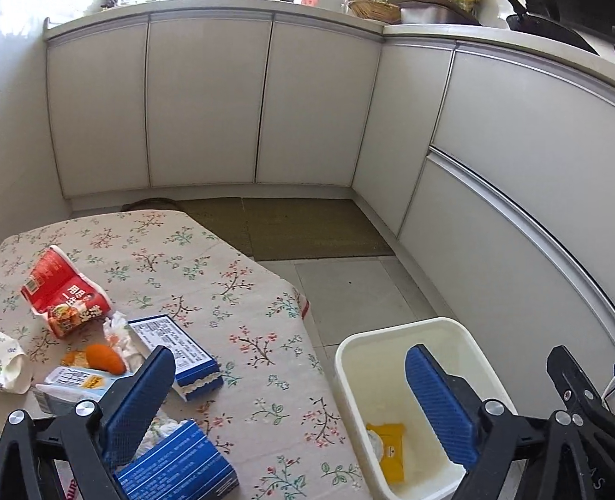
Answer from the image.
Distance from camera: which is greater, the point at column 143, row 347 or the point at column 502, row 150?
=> Comparing the point at column 502, row 150 and the point at column 143, row 347, the more distant object is the point at column 502, row 150.
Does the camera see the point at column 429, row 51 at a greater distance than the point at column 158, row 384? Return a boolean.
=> true
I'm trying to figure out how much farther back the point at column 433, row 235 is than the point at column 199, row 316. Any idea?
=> Compared with the point at column 199, row 316, the point at column 433, row 235 is farther from the lens by 0.404 m.
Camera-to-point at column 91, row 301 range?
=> The point at column 91, row 301 is at a depth of 0.257 m.
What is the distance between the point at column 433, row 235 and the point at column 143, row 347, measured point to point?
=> The actual distance between the point at column 433, row 235 and the point at column 143, row 347 is close to 0.719 m.
